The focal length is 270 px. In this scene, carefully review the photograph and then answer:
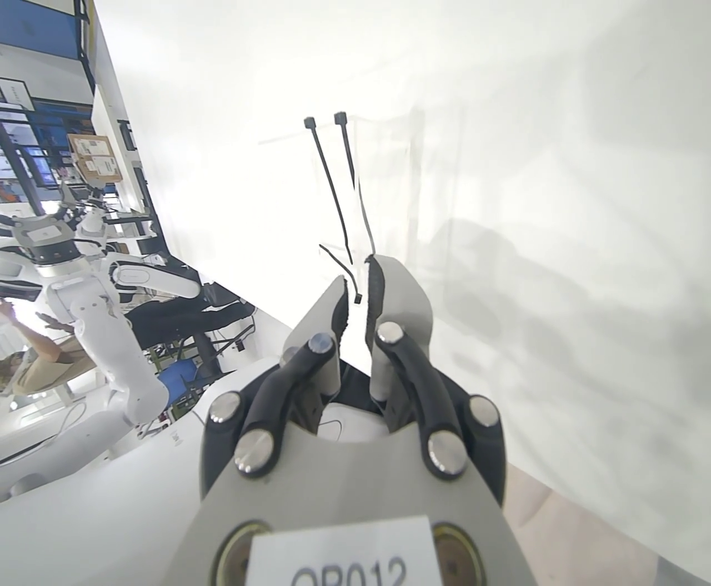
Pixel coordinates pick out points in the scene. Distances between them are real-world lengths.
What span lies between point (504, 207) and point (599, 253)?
3.9 centimetres

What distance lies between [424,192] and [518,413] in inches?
5.25

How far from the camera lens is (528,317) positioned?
121mm

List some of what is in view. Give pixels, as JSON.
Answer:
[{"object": "shorter curved tie", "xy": [339, 264]}]

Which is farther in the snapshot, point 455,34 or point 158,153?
point 158,153

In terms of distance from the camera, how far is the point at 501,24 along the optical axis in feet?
0.32

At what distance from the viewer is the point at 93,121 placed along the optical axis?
61.91 inches

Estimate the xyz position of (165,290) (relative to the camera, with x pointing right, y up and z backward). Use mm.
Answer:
(-1437, -72, -1812)

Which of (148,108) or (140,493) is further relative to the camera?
(148,108)

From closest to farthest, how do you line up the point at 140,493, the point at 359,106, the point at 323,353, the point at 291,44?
the point at 323,353 < the point at 359,106 < the point at 291,44 < the point at 140,493

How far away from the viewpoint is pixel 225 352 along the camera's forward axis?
358.6 centimetres

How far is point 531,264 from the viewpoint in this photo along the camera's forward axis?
0.374ft

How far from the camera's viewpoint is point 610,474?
0.382 feet

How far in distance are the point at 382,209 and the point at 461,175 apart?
5.3 cm

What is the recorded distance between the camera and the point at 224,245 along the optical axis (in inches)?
15.47

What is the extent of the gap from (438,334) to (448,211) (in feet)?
0.25

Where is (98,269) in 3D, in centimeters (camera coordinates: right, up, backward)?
(-57.2, 2.4, -53.3)

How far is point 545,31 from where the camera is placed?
0.09 meters
